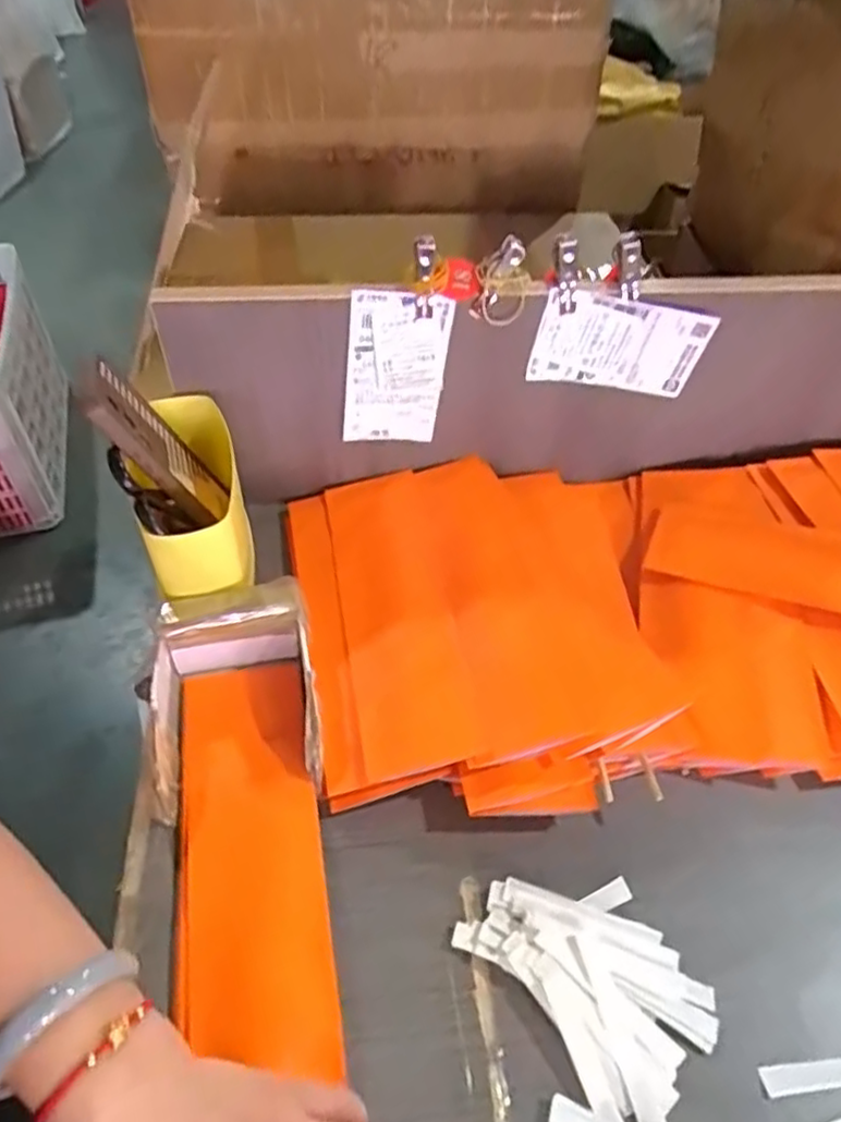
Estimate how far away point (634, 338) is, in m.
0.55
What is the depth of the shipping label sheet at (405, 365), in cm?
54.7
